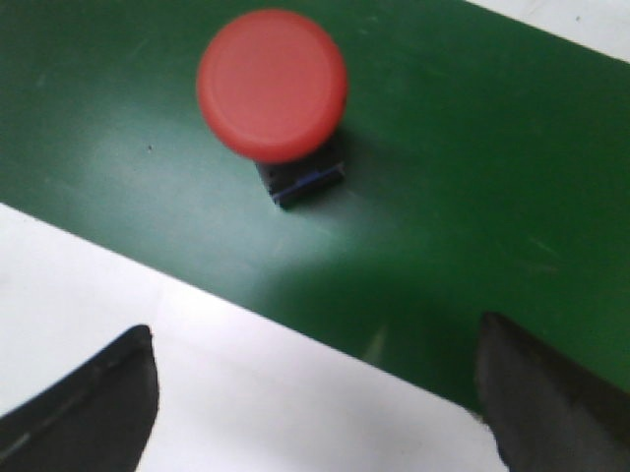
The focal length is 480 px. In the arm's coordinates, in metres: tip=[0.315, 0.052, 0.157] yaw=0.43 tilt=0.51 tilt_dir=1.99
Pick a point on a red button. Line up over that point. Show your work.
Red button: at (272, 81)
Where the gripper would land: (322, 335)
Error right in the picture ≈ -0.010 m
Error up in the picture ≈ 0.063 m
Picture right, in the arm's axes = (cos(yaw), sin(yaw)) = (cos(0.43), sin(0.43)) = (0.909, 0.417)
Picture up, in the arm's axes = (-sin(yaw), cos(yaw)) = (-0.417, 0.909)
Move = error right · picture right + error up · picture up = -0.010 · (0.909, 0.417) + 0.063 · (-0.417, 0.909) = (-0.035, 0.053) m
New position = tip + move = (0.315, 0.052) + (-0.035, 0.053) = (0.280, 0.105) m
Length of the move = √((-0.035)² + 0.053²) = 0.064 m
Lined up before moving (within 0.02 m)? 0.064 ≥ 0.02, so no
